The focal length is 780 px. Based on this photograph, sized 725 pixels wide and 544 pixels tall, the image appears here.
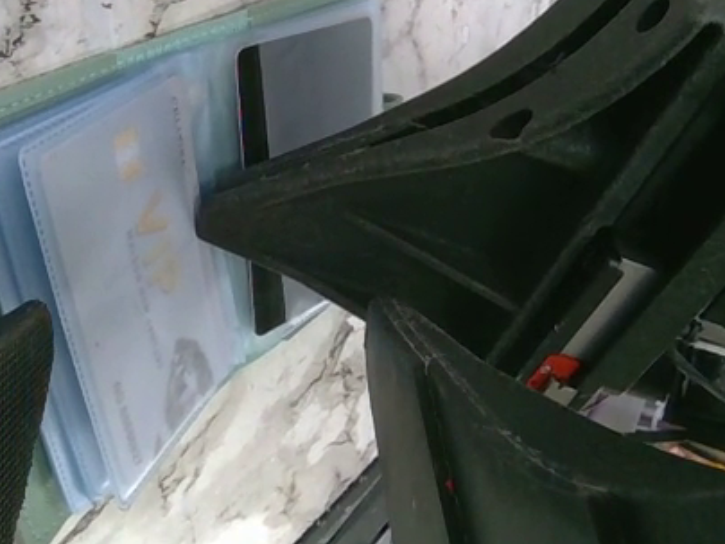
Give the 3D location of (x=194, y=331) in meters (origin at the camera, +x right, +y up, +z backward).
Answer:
(-0.044, -0.015, -0.201)

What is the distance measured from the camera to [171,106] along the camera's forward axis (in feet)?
0.576

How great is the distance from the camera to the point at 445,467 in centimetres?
9.8

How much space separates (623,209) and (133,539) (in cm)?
15.5

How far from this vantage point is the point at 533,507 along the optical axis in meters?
0.071

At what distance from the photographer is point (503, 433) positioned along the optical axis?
0.087 m

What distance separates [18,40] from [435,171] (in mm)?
93

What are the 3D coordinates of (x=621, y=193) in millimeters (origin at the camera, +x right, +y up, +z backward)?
(52, 16, -167)

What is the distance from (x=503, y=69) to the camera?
0.602 feet

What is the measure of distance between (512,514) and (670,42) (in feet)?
0.344

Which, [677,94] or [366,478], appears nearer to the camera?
[677,94]

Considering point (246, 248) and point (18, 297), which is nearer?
point (18, 297)

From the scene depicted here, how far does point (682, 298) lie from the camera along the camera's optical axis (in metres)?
0.170

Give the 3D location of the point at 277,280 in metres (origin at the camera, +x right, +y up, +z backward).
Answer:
(-0.026, -0.002, -0.228)

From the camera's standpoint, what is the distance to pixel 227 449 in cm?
24.6

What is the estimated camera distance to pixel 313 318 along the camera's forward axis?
0.272 m

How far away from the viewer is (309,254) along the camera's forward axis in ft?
0.632

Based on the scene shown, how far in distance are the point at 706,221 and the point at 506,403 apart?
8.9 cm

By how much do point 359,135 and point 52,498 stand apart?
11.2cm

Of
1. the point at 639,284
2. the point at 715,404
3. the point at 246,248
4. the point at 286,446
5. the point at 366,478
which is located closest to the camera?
the point at 639,284

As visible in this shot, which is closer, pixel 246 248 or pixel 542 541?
pixel 542 541

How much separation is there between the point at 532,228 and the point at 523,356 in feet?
0.096

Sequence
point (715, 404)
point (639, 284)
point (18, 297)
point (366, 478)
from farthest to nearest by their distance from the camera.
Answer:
1. point (715, 404)
2. point (366, 478)
3. point (639, 284)
4. point (18, 297)
